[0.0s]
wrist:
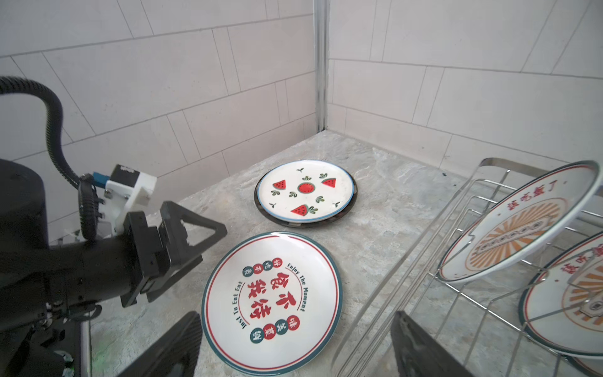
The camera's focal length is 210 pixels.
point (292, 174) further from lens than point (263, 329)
Yes.
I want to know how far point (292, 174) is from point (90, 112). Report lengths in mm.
~417 mm.
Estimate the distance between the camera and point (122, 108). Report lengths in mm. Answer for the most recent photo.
~434 mm.
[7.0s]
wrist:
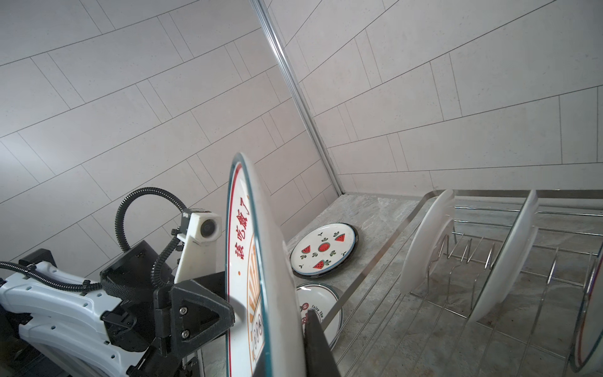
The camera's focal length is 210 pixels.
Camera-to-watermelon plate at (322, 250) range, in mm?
~632 mm.
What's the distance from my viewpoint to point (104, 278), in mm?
~275 mm.
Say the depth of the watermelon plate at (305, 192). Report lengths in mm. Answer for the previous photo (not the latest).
~468 mm.
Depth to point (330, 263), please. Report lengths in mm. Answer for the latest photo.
~569 mm.
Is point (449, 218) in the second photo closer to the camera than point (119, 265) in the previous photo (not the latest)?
No.
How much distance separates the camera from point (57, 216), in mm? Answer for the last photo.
~579 mm.
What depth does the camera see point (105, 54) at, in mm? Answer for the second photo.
~602 mm.
